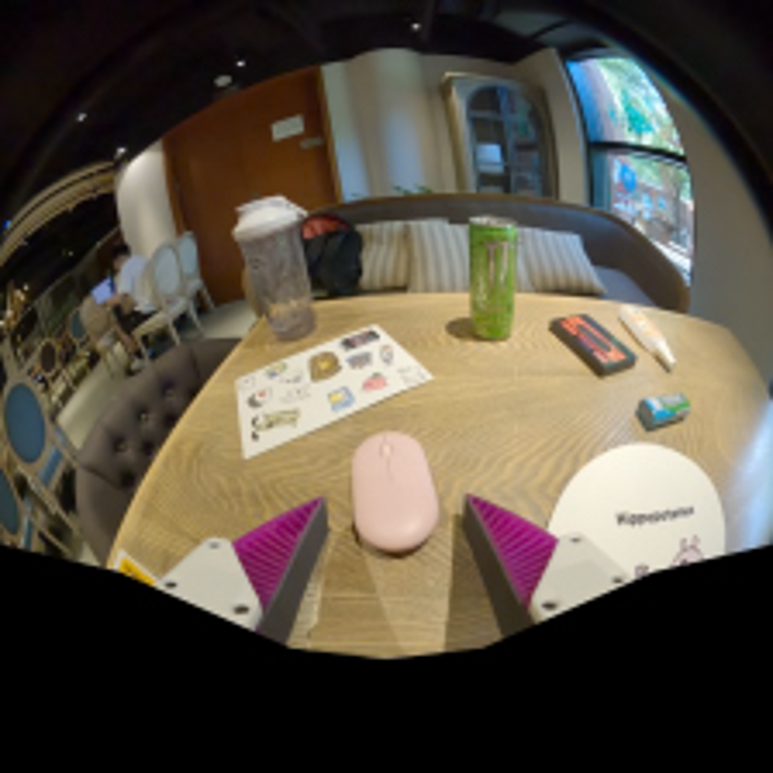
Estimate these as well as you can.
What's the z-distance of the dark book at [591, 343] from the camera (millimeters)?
313mm
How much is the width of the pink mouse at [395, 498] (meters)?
0.056m
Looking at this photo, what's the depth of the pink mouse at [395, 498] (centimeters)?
19.6cm
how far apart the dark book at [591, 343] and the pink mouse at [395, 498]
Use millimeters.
306mm
